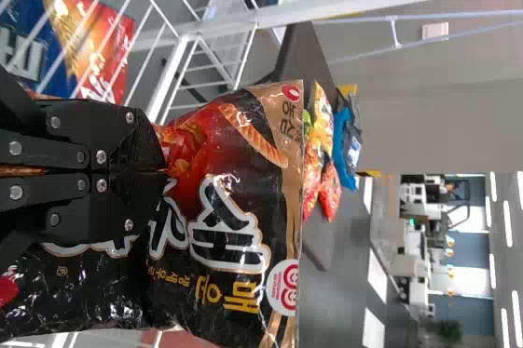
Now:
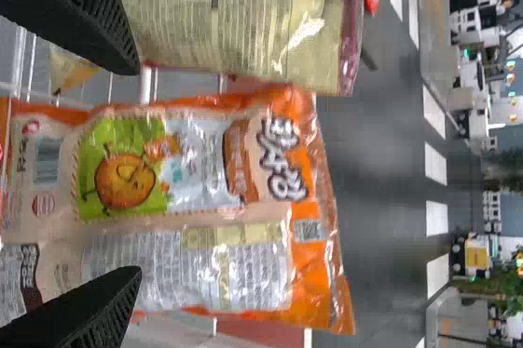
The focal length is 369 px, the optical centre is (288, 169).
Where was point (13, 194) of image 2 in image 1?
out of view
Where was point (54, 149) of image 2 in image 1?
out of view
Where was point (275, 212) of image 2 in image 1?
out of view
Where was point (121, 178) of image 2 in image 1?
out of view
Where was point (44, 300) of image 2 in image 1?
out of view
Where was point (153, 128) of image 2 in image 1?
out of view
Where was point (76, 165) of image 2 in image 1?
out of view
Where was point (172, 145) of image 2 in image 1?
out of view
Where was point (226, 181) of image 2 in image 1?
out of view
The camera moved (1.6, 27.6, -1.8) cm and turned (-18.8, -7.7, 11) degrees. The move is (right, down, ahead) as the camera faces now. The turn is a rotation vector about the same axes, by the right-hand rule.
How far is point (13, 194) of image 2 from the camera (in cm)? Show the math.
In image 1: out of view, so can't triangulate
Estimated depth ≈ 20.9 cm
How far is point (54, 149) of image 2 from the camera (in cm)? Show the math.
In image 1: out of view, so can't triangulate
Estimated depth ≈ 21.1 cm
